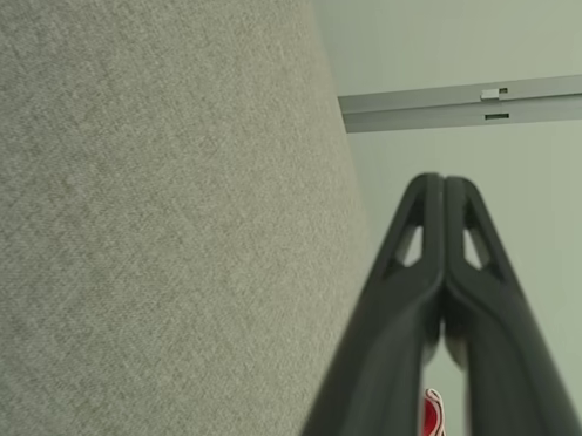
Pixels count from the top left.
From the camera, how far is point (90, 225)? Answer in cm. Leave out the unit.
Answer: 20.1
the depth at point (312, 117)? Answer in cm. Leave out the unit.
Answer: 37.9
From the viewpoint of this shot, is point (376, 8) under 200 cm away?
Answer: yes
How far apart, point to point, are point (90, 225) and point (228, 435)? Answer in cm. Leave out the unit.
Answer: 12.2
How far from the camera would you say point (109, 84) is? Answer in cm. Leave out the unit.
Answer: 20.6
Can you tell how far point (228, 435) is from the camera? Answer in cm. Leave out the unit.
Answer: 27.1
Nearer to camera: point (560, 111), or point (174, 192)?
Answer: point (174, 192)
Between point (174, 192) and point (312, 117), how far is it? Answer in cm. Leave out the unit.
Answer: 16.2
